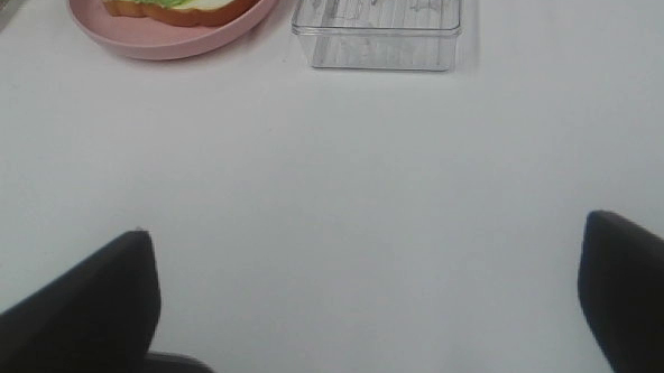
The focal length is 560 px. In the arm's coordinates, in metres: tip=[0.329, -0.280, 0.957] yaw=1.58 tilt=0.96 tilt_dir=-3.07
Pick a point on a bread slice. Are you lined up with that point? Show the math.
Bread slice: pixel (222, 3)
Spot straight below the gripper: below the picture
Error right in the picture ≈ -0.131 m
Error up in the picture ≈ 0.318 m
Picture right, in the arm's axes = (cos(yaw), sin(yaw)) = (cos(1.58), sin(1.58)) = (-0.009, 1.000)
Picture up, in the arm's axes = (-sin(yaw), cos(yaw)) = (-1.000, -0.009)
Move = error right × picture right + error up × picture up = -0.131 × (-0.009, 1.000) + 0.318 × (-1.000, -0.009) = (-0.317, -0.134) m
New position = tip + move = (0.329, -0.280) + (-0.317, -0.134) = (0.012, -0.414) m
Length of the move = √((-0.317)² + (-0.134)²) = 0.344 m
Lined up (within 0.02 m)? 0.344 ≥ 0.02, so no
